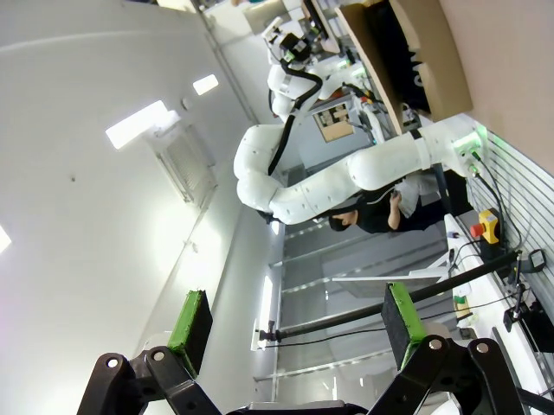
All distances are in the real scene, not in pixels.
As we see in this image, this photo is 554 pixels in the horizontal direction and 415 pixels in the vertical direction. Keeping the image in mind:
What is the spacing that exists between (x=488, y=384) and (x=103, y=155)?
8.028 feet

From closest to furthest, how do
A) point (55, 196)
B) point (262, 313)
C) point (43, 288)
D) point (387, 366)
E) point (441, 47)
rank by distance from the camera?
1. point (441, 47)
2. point (43, 288)
3. point (55, 196)
4. point (387, 366)
5. point (262, 313)

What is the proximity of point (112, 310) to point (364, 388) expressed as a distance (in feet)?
7.406

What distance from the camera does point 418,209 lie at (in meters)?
2.747

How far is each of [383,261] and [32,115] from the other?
3711 mm

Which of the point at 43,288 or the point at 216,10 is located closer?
the point at 43,288

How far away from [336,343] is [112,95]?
3193 millimetres

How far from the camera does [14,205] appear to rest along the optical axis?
1.278 meters

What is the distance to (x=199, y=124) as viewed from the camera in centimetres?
366.2

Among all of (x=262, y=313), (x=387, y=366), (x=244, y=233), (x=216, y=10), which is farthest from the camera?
(x=216, y=10)

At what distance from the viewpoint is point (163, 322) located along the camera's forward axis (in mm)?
2065

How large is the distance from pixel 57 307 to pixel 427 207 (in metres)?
2.989

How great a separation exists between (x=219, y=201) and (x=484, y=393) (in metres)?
3.479

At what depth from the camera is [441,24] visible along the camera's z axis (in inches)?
16.24

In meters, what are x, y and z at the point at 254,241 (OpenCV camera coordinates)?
(-0.290, 0.349, 3.900)

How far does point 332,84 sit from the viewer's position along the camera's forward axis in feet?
7.000

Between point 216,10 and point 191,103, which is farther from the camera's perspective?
point 216,10

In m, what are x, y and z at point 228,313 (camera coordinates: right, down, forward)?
(-0.466, 0.944, 2.858)

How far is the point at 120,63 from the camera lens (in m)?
2.511

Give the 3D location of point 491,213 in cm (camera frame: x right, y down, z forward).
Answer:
(63.5, -0.1, 78.9)

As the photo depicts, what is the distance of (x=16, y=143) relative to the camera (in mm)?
1353

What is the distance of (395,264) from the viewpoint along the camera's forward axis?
137.21 inches

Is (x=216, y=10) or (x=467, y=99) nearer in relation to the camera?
(x=467, y=99)
